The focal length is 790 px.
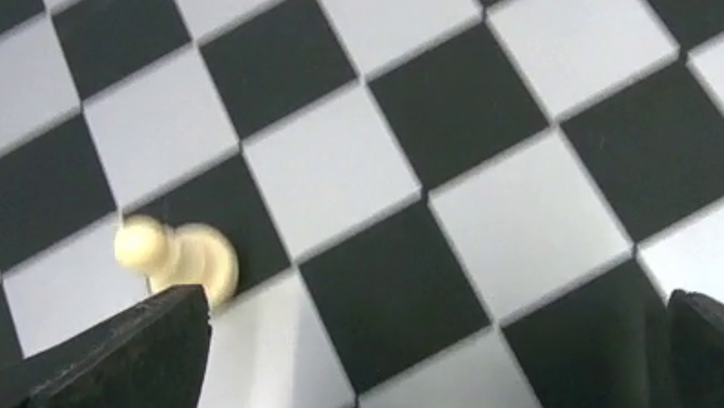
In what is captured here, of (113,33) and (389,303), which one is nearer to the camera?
(389,303)

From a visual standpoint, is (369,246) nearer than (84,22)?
Yes

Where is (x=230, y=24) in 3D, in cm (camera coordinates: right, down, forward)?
(-3.5, -4.9, 22.2)

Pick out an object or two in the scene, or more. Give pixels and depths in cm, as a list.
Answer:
- chessboard [553, 28]: 19.5 cm

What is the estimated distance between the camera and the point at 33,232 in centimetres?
21.6

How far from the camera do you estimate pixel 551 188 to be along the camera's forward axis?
181mm

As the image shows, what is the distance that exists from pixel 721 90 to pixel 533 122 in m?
0.04

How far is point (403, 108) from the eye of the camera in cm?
19.8

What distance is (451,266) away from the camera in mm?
181

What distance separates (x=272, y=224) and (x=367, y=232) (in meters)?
0.02

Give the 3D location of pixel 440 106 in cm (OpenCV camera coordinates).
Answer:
(2.0, -2.4, 19.6)

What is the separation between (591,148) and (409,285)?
0.05 metres

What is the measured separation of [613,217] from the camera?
0.573 feet

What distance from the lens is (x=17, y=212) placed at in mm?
220

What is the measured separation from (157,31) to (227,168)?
0.05 metres

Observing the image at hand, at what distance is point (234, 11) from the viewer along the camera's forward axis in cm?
22.3

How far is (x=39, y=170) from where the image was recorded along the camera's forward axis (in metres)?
0.22
